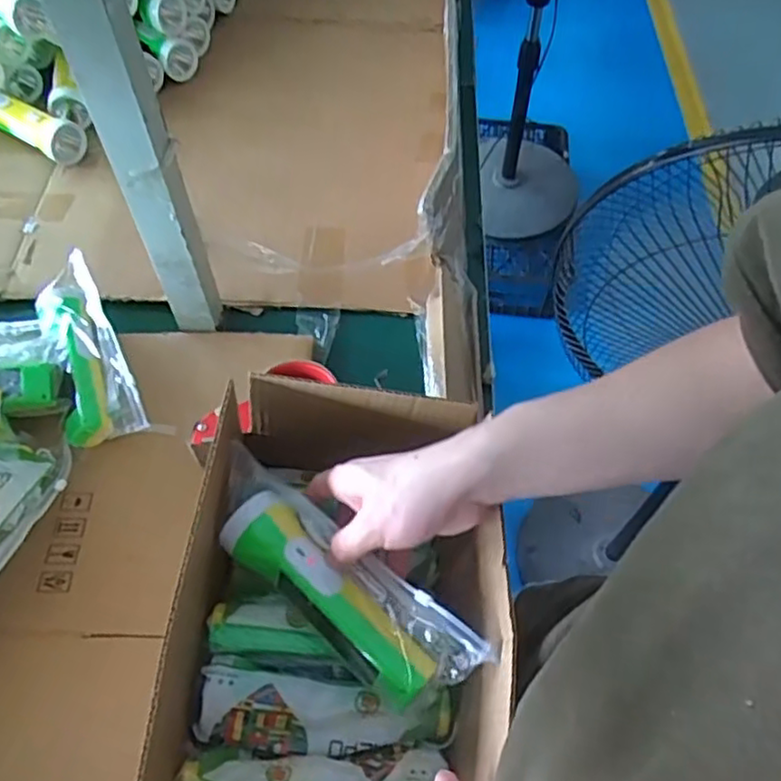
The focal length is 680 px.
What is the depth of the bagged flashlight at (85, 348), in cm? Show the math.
Endpoints: (73, 249), (134, 434)
Actual span: about 19.6 cm
Apparent span = sqrt((134 - 73)^2 + (434 - 249)^2) = 195 px
Distance from the camera = focal length * actual span / apparent span = 680 * 19.6 / 195 = 68.3 cm
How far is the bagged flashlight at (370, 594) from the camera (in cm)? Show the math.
Endpoints: (232, 448), (495, 660)
Actual span: about 22.6 cm
Apparent span = sqrt((495 - 232)^2 + (660 - 448)^2) = 338 px
Distance from the camera = focal length * actual span / apparent span = 680 * 22.6 / 338 = 45.5 cm
